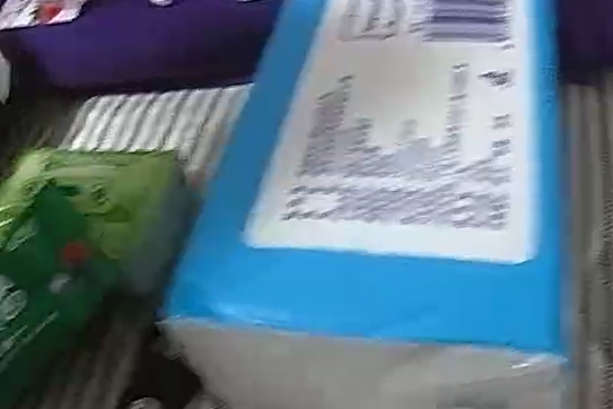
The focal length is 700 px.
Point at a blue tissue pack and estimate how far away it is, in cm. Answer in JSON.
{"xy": [374, 261], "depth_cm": 14.8}
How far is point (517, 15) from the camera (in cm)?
19.0
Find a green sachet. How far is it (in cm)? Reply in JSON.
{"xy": [47, 281], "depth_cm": 21.8}
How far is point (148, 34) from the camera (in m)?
0.280
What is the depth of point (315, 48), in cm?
19.9
